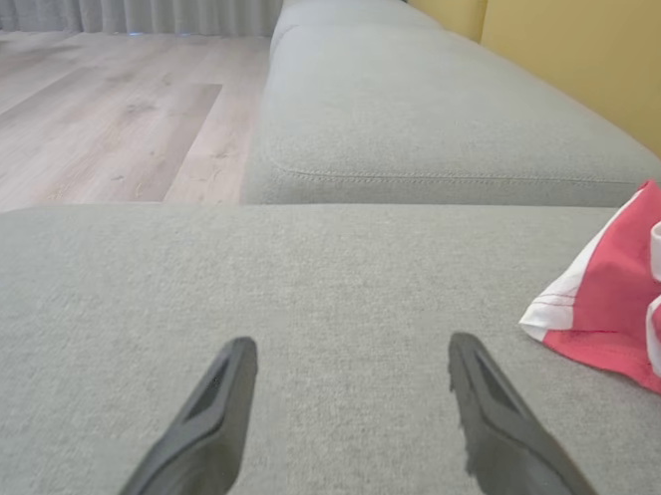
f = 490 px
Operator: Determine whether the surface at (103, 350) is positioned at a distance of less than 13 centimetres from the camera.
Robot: no
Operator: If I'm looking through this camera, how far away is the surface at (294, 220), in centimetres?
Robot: 37.5 centimetres
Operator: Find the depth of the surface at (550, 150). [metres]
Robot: 0.601 metres
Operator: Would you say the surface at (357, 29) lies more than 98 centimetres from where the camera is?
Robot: yes
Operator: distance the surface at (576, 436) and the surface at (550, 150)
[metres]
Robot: 0.485 metres
